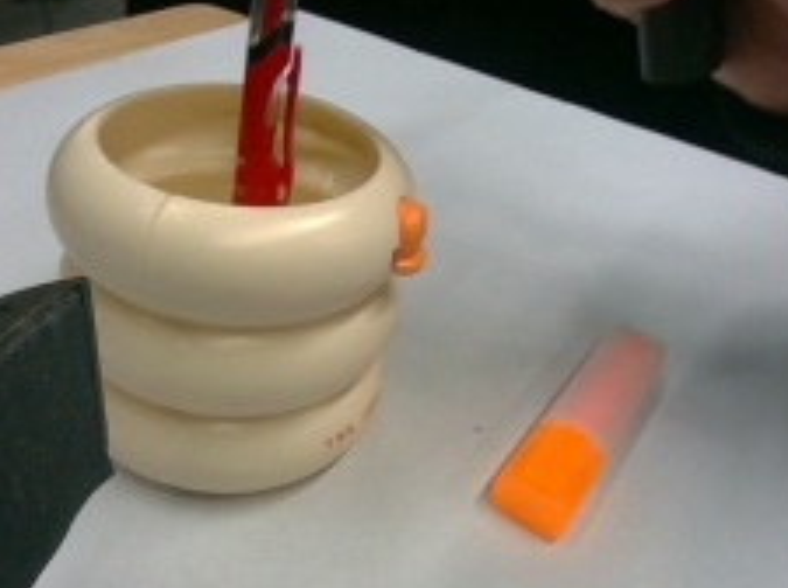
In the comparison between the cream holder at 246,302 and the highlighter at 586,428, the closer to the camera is the cream holder.
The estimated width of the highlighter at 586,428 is 3 cm.
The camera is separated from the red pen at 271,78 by 20 cm.
